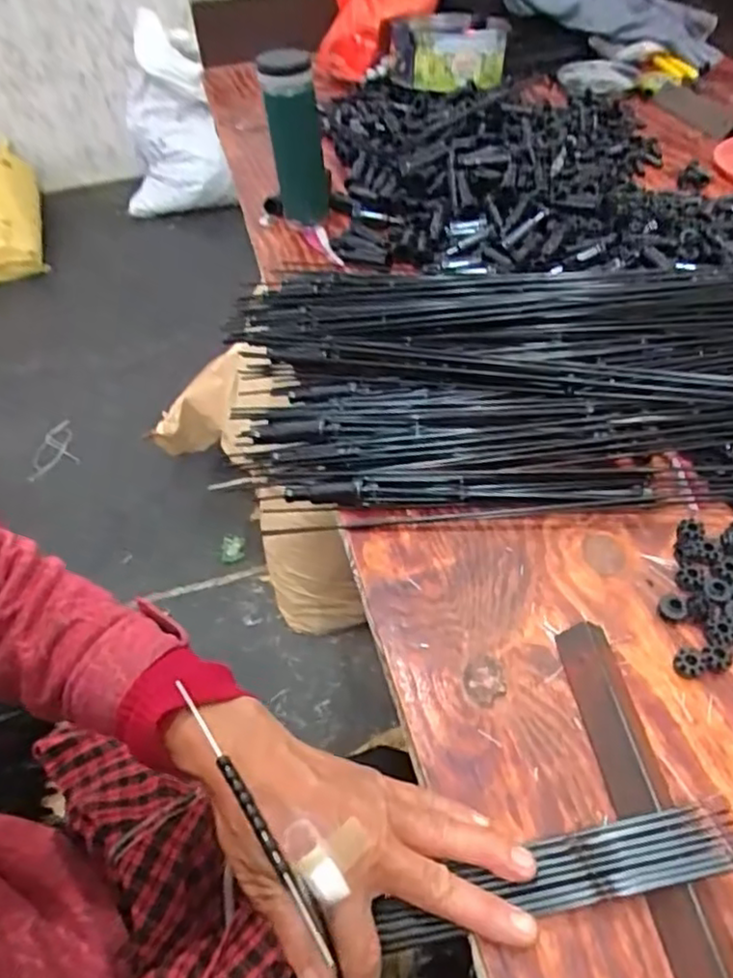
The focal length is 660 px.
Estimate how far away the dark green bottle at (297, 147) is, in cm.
77.3
